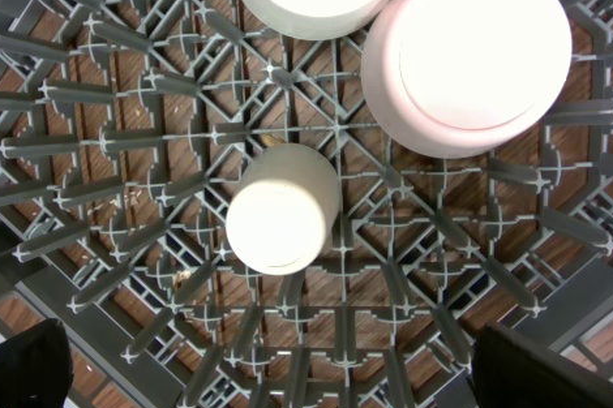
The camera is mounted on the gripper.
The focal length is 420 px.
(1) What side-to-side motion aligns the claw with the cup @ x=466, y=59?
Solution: 10.4 centimeters to the right
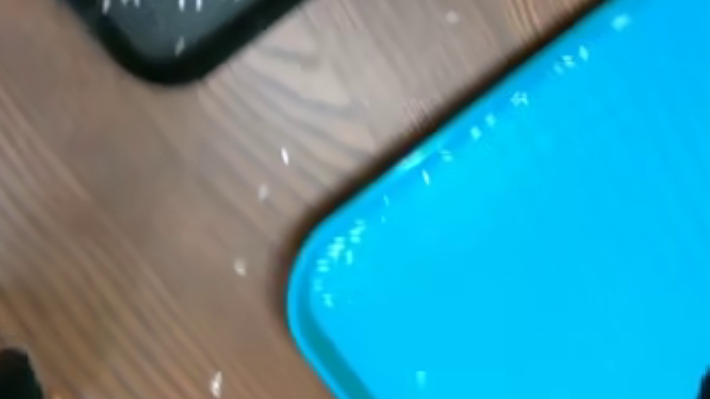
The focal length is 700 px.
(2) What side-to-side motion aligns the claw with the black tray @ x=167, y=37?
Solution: 8.9 centimeters to the left
